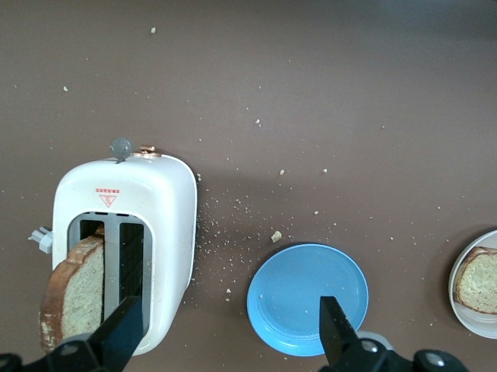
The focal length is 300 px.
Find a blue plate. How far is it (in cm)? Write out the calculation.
Location: (289, 284)
Edge pixels: (257, 333), (356, 264)
Size in pixels = √((356 - 257)² + (333 - 264)²) = 121 px
True size ≈ 19.8 cm
Distance = focal length · true size / size in pixels = 300 · 19.8 / 121 = 49.1 cm
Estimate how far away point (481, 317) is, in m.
0.519
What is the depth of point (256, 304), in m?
0.498
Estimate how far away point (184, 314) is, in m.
0.508
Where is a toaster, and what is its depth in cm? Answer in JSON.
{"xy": [138, 194], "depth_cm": 30.9}
